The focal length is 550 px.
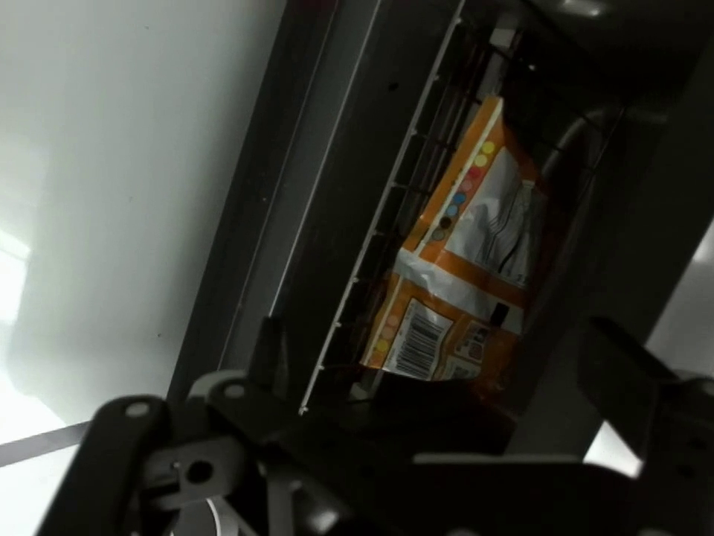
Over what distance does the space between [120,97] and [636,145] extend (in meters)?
0.331

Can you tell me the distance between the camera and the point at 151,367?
259 mm

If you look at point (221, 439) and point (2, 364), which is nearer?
point (221, 439)

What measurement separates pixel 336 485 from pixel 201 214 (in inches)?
7.29

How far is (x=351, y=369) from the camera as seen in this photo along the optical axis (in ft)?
1.164

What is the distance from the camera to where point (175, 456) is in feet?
0.351

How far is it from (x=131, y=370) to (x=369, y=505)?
20.4 centimetres

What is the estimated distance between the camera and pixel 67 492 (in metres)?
0.084

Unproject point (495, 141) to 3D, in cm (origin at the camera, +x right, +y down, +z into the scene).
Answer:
(6.2, -5.7, 25.1)

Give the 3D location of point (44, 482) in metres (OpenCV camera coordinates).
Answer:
(-0.143, 0.098, 0.242)

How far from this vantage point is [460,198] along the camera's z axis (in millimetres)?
255

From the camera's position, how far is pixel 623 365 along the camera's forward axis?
13.9 cm

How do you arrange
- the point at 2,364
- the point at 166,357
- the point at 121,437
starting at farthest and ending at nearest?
the point at 166,357 → the point at 2,364 → the point at 121,437

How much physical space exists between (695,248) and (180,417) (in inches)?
6.25

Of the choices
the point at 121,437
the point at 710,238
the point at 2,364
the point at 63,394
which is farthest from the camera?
the point at 63,394

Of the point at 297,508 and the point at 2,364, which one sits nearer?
the point at 297,508

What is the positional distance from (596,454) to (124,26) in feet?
0.721

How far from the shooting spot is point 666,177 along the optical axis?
0.183 meters

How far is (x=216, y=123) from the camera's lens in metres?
0.231

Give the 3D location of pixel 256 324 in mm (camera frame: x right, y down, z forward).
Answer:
(-53, 30, 284)

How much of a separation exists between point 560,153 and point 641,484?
0.346 meters

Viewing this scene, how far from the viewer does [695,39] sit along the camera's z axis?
0.975 feet

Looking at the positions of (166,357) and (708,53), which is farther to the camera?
(166,357)
